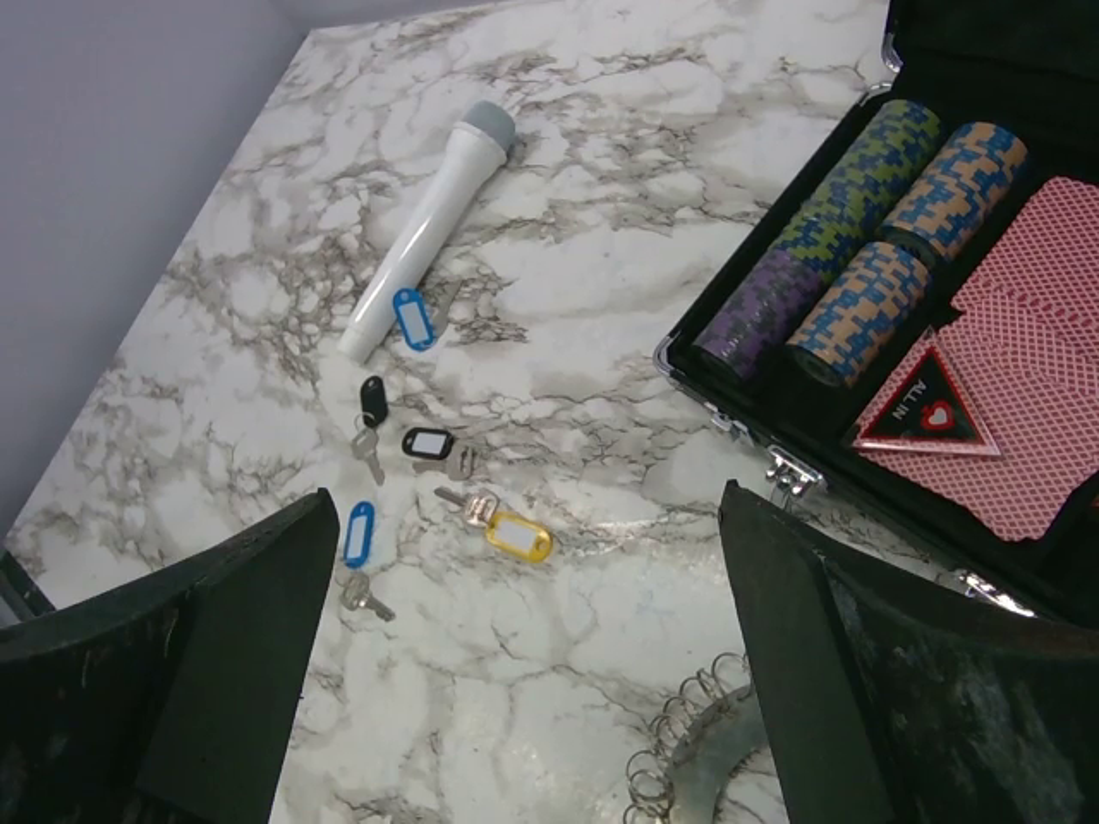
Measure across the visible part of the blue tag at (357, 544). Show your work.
Physical span ≈ 4.7 cm
Opposite edges: (354, 568), (363, 501)
Span in pixels = √((363 − 354)² + (568 − 501)²) = 68 px
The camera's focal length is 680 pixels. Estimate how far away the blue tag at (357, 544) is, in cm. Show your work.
Distance from the camera = focal length × physical span / span in pixels = 680 × 4.7 / 68 = 47.0 cm
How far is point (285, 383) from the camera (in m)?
0.591
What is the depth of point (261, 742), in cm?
11.1
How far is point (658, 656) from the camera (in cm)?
35.1
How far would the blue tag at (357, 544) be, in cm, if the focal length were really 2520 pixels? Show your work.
Distance from the camera = focal length × physical span / span in pixels = 2520 × 4.7 / 68 = 174.2 cm
